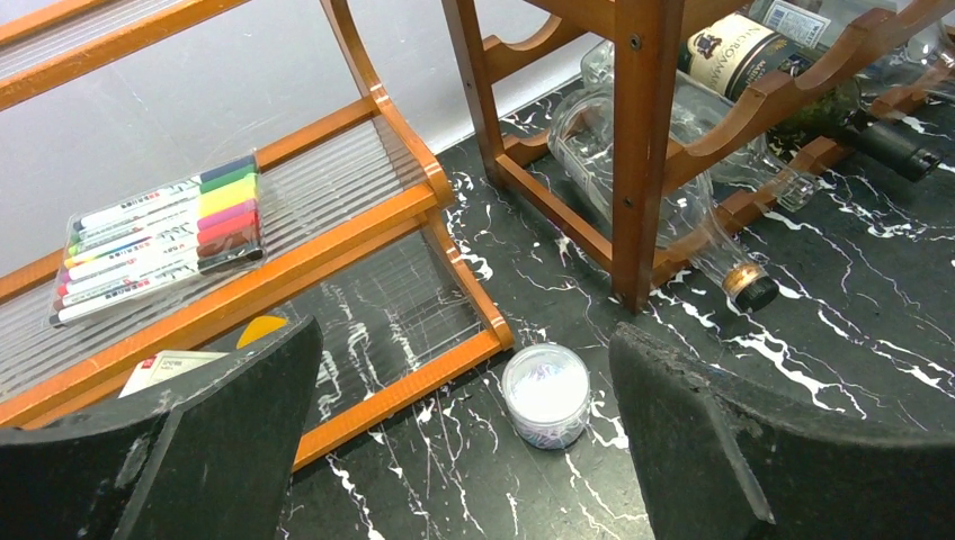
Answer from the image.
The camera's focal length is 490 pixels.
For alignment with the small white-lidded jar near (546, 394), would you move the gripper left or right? right
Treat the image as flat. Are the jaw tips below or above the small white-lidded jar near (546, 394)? above
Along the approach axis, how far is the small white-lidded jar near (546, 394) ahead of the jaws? 0.066 metres
